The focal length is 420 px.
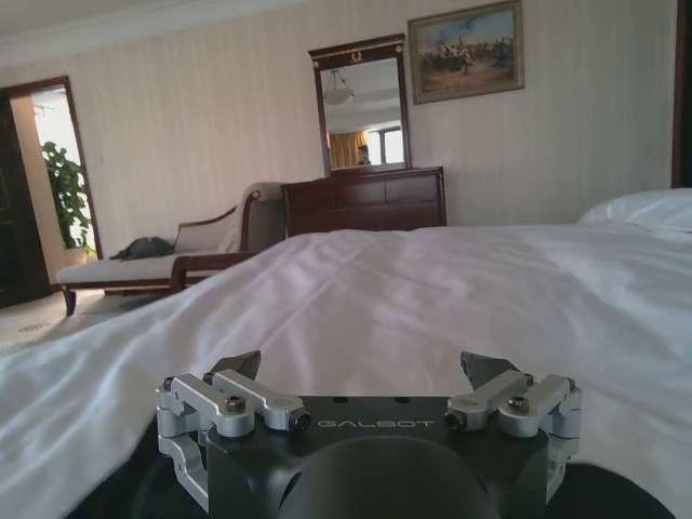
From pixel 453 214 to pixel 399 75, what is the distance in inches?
45.35

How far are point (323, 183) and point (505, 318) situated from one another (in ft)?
8.82

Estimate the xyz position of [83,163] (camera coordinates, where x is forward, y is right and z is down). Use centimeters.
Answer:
(403.4, -247.3, -94.8)

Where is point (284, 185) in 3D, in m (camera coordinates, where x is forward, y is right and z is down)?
(3.142, -0.418, -0.571)

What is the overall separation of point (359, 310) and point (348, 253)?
0.43 meters

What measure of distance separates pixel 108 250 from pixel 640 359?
453.3 cm

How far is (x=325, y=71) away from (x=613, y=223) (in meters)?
2.70

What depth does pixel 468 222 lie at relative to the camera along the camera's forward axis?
3.35 metres

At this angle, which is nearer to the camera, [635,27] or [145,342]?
[145,342]

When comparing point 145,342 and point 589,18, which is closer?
point 145,342

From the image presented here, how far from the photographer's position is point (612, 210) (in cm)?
126.3

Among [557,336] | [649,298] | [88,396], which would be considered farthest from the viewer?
[649,298]

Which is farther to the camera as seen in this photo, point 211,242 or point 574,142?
point 211,242

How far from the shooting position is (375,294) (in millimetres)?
626

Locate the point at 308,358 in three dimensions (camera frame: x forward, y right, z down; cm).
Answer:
(41.5, -3.2, 9.4)

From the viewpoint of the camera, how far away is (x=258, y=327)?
507 millimetres

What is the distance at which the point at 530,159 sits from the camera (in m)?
3.17

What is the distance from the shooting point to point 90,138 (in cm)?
395.4

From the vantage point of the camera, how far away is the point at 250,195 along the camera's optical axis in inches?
113.96

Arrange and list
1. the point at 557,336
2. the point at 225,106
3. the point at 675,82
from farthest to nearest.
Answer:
the point at 225,106
the point at 675,82
the point at 557,336

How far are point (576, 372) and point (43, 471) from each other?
41.0cm

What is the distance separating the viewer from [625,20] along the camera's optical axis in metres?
2.88

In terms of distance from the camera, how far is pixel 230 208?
12.390 ft
